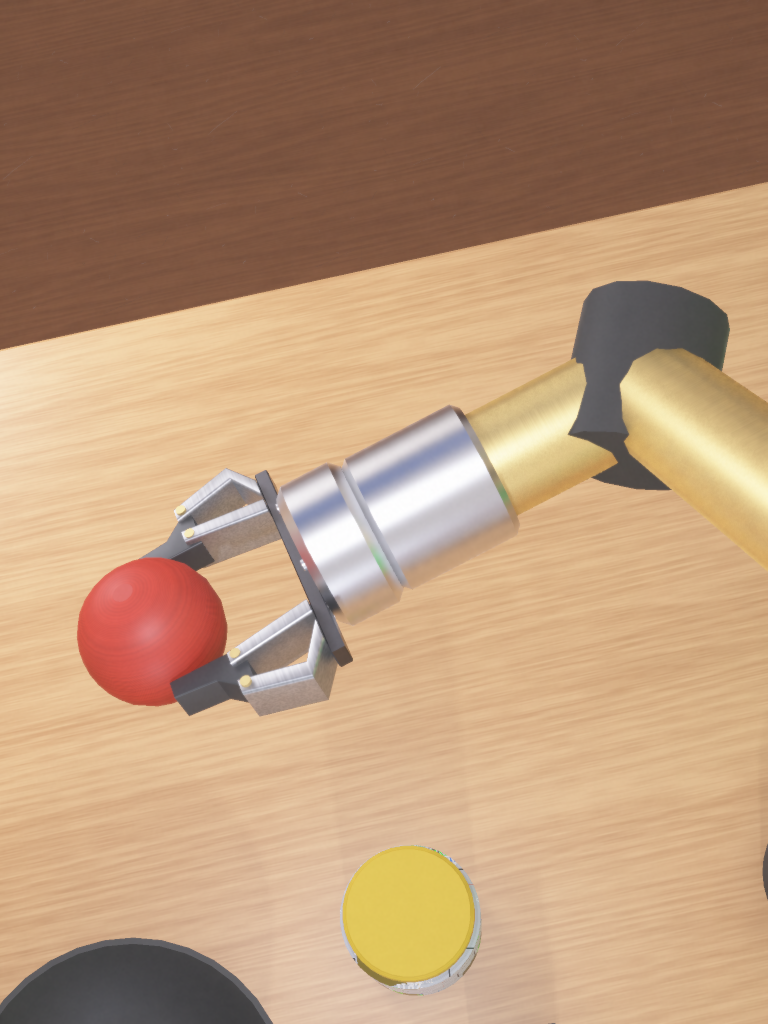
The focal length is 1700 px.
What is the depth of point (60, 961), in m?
0.828
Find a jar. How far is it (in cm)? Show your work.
Position in the image: (411, 920)
Edge pixels: (340, 920), (480, 920)
Span in pixels = 480 − 340 = 140 px
Real span ≈ 6.7 cm
Distance = focal length × real span ÷ span in pixels = 1700 × 6.7 ÷ 140 = 81.4 cm
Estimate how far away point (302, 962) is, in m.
0.869
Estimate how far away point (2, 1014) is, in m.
0.823
